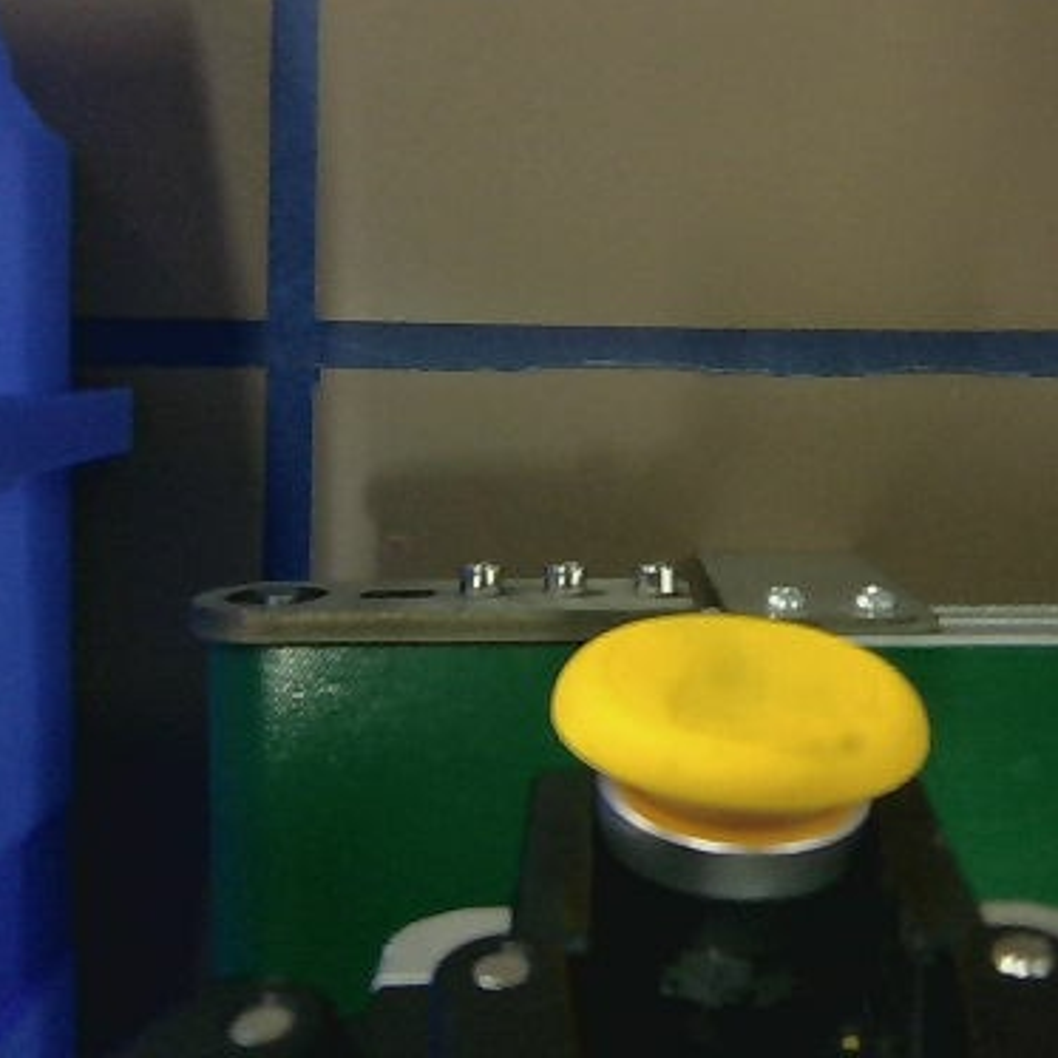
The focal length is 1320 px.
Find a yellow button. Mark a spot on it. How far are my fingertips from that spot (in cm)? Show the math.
Where the fingertips would meet: at (719, 854), depth ≈ 16.0 cm
Yellow button: at (758, 724), depth ≈ 14.4 cm
Ahead = object depth - fingertip depth = 14.4 - 16.0 = -1.6 cm
Right of the fingertips ≈ 0.3 cm
Down from the fingertips ≈ -2.0 cm
Straight-line distance = sqrt(ahead^2 + right^2 + down^2) = sqrt((-1.6)^2 + 0.3^2 + (-2.0)^2) = 2.6 cm
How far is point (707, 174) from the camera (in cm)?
27.8
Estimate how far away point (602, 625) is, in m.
0.210
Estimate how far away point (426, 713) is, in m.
0.207
